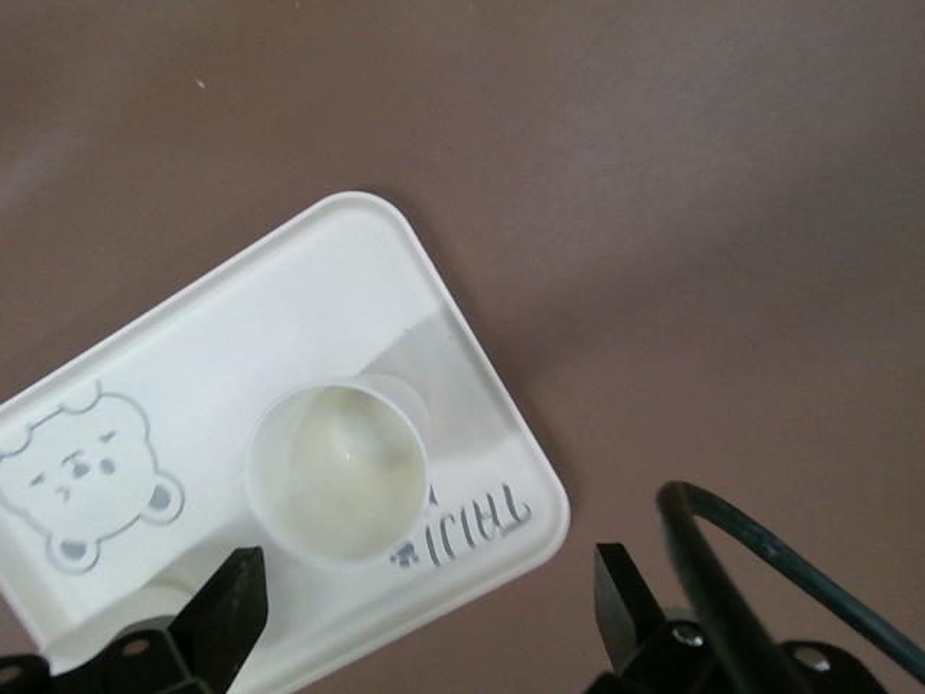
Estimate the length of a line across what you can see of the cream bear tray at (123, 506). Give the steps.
Physical size ≈ 22.7 cm
Edges: (149, 312), (353, 659)
Size in the image = √((353 - 149)² + (659 - 312)²) = 403 px
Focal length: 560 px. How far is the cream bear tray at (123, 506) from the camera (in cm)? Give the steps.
Depth = focal length × physical size / size in the image = 560 × 22.7 / 403 = 31.5 cm
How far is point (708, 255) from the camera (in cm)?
28.7
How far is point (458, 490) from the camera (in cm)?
30.8
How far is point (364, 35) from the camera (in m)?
0.283
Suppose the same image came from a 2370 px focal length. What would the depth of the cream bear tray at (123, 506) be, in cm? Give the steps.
Depth = focal length × physical size / size in the image = 2370 × 22.7 / 403 = 133.5 cm
